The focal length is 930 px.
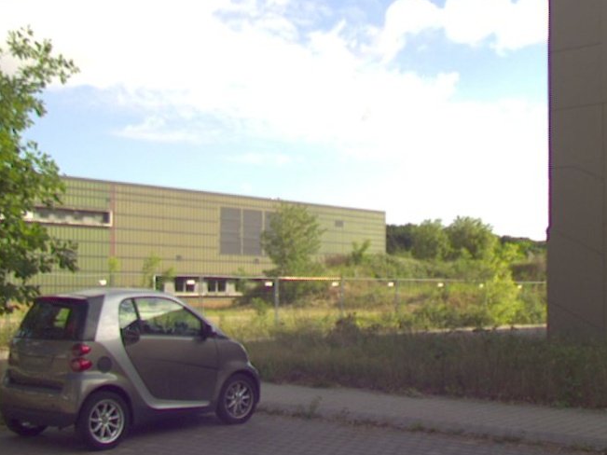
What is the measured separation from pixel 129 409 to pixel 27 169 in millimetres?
4108

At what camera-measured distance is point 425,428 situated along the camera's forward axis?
381 inches

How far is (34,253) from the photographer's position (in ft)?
40.6

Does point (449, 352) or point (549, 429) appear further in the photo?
point (449, 352)

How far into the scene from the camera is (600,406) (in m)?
11.0

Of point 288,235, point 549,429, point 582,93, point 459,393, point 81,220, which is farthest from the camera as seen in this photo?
point 81,220

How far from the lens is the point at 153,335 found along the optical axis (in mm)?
9634

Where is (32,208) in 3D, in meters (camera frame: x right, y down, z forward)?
(-3.84, -0.26, 13.16)

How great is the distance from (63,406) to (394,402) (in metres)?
4.63

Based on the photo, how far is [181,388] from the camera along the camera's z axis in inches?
385

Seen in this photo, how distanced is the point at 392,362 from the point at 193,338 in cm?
424

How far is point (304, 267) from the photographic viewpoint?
67313mm

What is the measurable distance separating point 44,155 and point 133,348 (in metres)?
3.78

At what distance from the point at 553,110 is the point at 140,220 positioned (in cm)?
6247

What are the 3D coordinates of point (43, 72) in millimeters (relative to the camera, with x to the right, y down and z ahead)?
(-3398, -1957, 12245)

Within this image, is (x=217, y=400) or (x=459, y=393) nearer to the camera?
(x=217, y=400)

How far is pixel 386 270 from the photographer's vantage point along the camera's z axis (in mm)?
76884

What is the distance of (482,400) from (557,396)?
986 millimetres

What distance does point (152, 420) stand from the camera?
947cm

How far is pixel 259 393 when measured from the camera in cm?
1063

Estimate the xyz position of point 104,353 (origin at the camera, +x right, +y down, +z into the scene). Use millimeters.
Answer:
(-1965, 1222, 9152)

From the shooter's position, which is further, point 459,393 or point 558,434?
point 459,393

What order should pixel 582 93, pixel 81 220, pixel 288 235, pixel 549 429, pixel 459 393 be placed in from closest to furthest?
pixel 549 429 → pixel 459 393 → pixel 582 93 → pixel 288 235 → pixel 81 220
